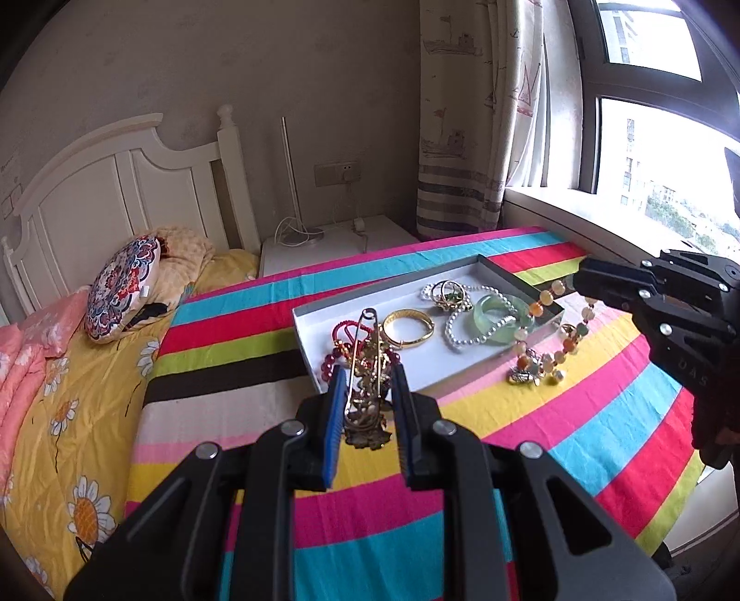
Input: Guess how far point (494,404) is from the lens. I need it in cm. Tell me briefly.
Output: Point (494,404) appears at a camera distance of 23.6 cm.
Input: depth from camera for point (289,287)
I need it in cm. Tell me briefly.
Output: Seen from the camera, point (289,287) lies at a depth of 44.0 cm.
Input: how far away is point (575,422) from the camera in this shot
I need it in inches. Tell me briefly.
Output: Along the camera's viewing axis, point (575,422) is 7.9 in out.
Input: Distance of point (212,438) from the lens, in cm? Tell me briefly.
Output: Along the camera's viewing axis, point (212,438) is 22.2 cm out.
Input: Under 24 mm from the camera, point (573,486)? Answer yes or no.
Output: No
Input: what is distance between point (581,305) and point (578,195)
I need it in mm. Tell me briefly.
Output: The segment joining point (581,305) and point (578,195) has a length of 593 mm.
